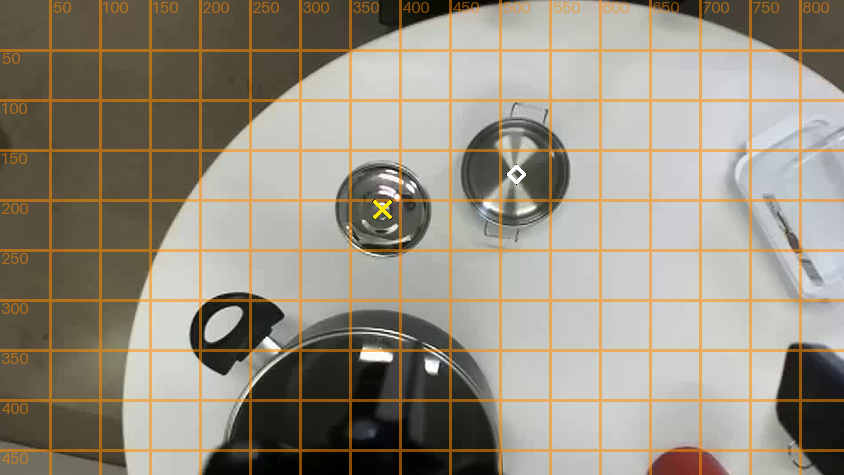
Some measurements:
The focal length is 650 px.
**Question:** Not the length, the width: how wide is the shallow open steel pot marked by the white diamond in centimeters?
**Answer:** About 10.4 cm.

